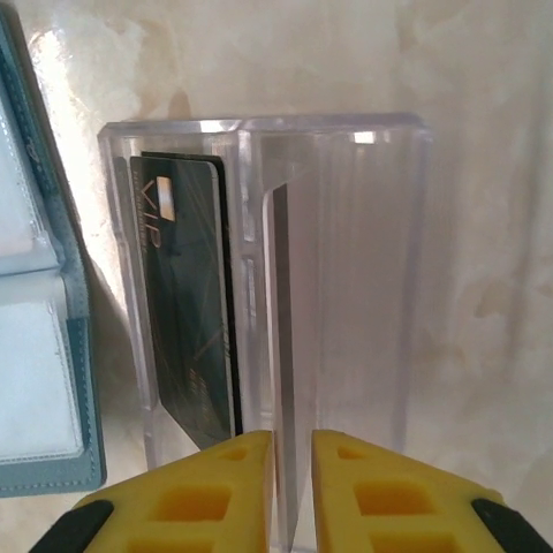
the dark card horizontal side vs hand ... Left
vertical aim offset for the dark card, gripper frame ... Up 4.5cm
